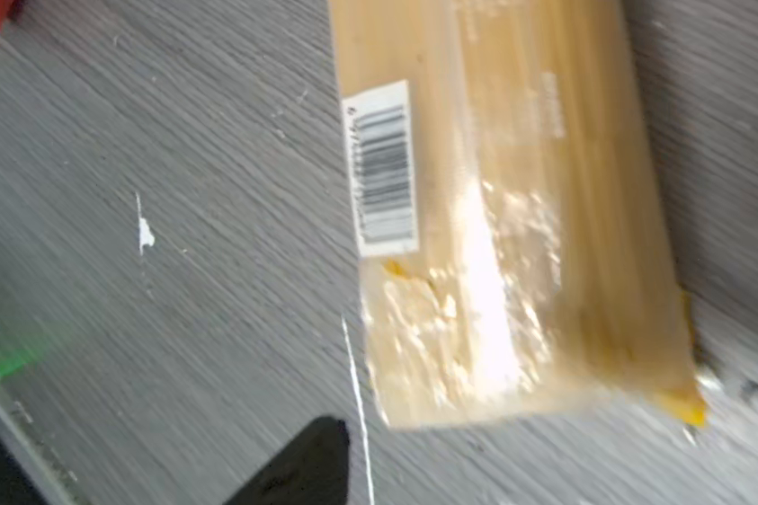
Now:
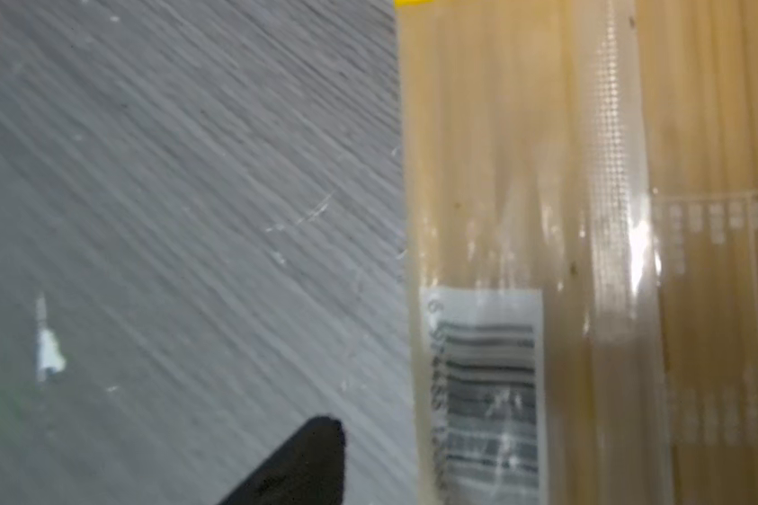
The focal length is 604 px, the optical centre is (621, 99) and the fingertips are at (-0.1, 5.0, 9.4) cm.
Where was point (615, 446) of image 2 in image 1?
[447, 158]
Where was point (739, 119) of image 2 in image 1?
out of view
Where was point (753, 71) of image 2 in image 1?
out of view
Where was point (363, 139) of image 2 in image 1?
[325, 39]
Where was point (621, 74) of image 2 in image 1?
out of view
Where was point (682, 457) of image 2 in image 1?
[485, 160]
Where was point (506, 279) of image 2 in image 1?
[386, 78]
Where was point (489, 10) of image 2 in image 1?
out of view
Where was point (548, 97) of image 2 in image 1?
out of view
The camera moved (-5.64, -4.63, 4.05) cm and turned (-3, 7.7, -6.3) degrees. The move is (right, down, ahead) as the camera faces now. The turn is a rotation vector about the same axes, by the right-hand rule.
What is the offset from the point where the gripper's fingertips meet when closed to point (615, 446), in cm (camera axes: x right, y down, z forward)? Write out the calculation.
In image 1: (447, 158)
Lens distortion: small
Corrected for the turn = (447, 158) rotated by (3, -7.7, 6.3) degrees = (352, 103)
Shift in y = 103 - 446 = -343 px
Pixels from centre = 103 - 99 = 4 px
Depth = (focal length * move down - pixels from centre * move ahead) / shift = (604 * (-4.63) - 4 * 4.05) / (-343) = (-2796.52 - 16.2) / (-343) = -2812.72 / (-343) = 8.2 cm
Right of the camera ≈ -0.1 cm
Down from the camera ≈ 4.4 cm
From the fingertips = (right, down, depth) - fingertips = (-0.1, 4.4, 8.2) - (-0.1, 5.0, 9.4) = (0.0, -0.6, -1.2) cm
Between the fingers? maybe
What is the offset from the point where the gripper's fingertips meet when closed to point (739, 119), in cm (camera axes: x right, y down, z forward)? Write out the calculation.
In image 1: out of view, so can't triangulate
Depth by eye ≈ 8.9 cm
Right of the camera = (x - centre x) * depth / focal length = (739 - 621) * 8.9 / 604 = 1.7 cm
Down from the camera = (y - centre y) * depth / focal length = (119 - 99) * 8.9 / 604 = 0.3 cm
From the fingertips = (right, down, depth) - fingertips = (1.7, 0.3, 8.9) - (-0.1, 5.0, 9.4) = (1.8, -4.7, -0.5) cm
Between the fingers? no
